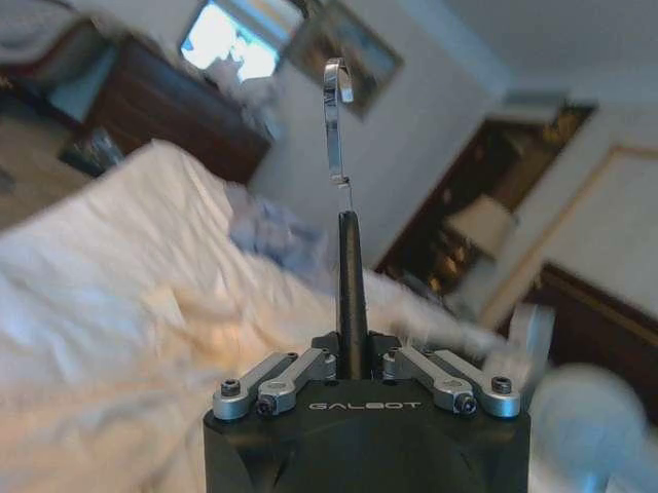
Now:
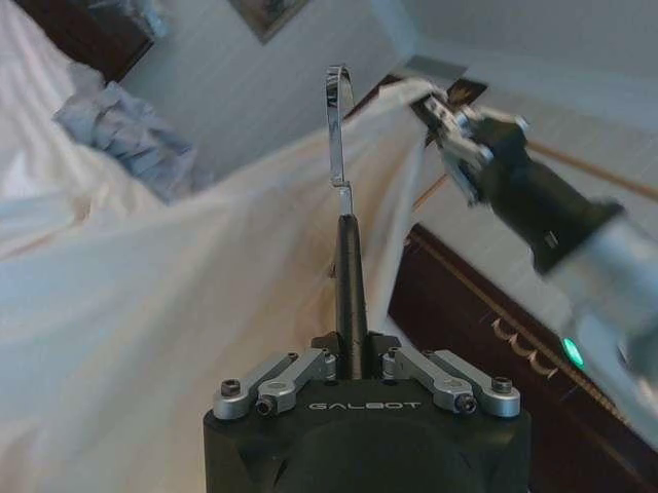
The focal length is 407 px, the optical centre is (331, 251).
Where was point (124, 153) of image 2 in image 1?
[277, 254]
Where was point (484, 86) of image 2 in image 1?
[590, 107]
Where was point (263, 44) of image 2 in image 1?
[362, 121]
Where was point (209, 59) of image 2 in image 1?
[317, 145]
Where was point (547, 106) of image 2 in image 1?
out of view
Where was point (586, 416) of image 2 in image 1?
out of view
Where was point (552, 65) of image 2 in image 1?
out of view
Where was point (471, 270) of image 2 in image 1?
[621, 304]
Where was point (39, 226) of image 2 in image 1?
[242, 328]
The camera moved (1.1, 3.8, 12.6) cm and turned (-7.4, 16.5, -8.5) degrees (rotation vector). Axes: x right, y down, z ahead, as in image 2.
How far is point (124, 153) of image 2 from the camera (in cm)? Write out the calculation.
In image 1: (277, 254)
Lens distortion: small
With the camera's turn undone = (277, 254) rotated by (7.4, -16.5, 8.5) degrees = (153, 181)
Disparity in x = 153 − 124 = 29 px
Pixels from centre = 153 − 331 = -178 px
Depth = (focal length × move right − pixels from centre × move ahead) / disparity = (407 × 1.1 − (-178) × 12.6) / 29 = (447.7 − (-2242.8)) / 29 = 2690.5 / 29 = 92.8 cm
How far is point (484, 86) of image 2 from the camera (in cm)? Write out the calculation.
In image 1: (590, 107)
Lens distortion: small
With the camera's turn undone = (590, 107) rotated by (7.4, -16.5, 8.5) degrees = (475, 98)
Disparity in y = 98 − 86 = 12 px
Pixels from centre = 98 − 251 = -153 px
Depth = (focal length × move down − pixels from centre × move ahead) / disparity = (407 × 3.8 − (-153) × 12.6) / 12 = (1546.6 − (-1927.8)) / 12 = 3474.4 / 12 = 289.5 cm
